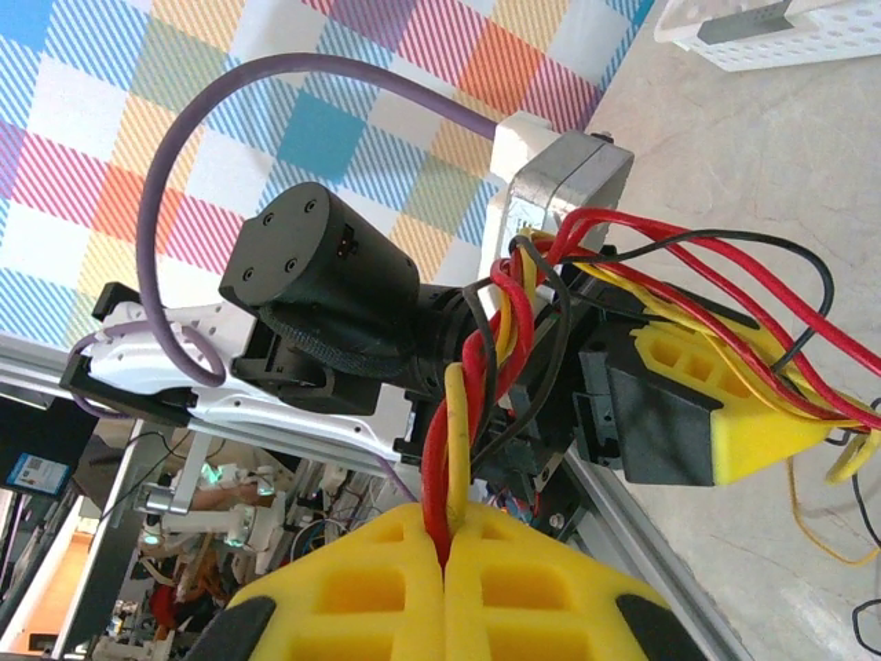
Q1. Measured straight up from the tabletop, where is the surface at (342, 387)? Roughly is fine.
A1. around 262 mm

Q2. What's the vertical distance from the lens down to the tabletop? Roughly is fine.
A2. around 331 mm

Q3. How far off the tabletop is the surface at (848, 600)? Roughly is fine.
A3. around 0 mm

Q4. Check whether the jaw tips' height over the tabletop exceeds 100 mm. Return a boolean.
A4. true

